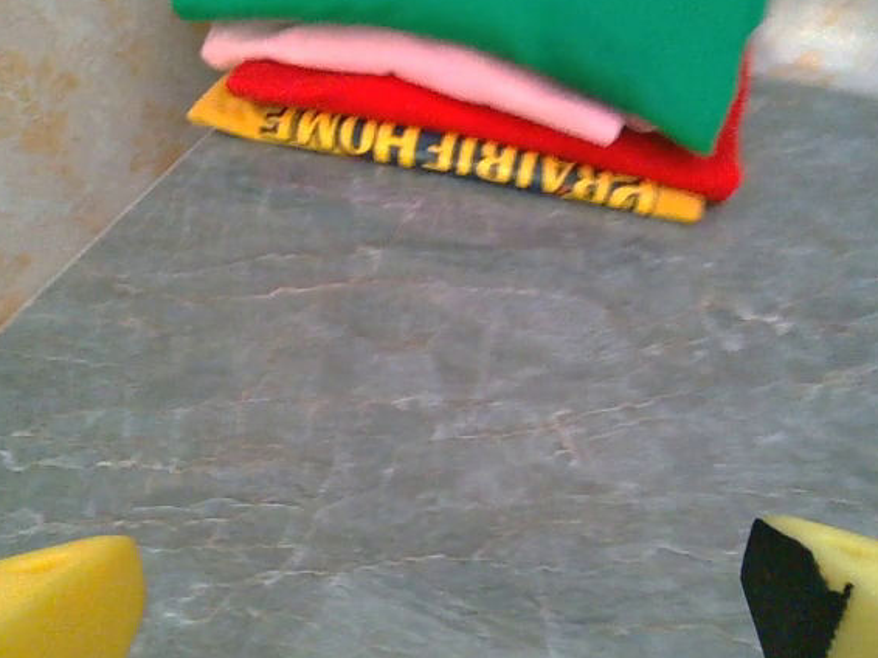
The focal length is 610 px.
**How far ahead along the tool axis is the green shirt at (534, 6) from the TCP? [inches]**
9.5in.

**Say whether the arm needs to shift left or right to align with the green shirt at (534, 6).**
Right.

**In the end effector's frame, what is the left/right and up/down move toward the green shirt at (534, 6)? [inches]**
Right by 1.6in; up by 3.2in.

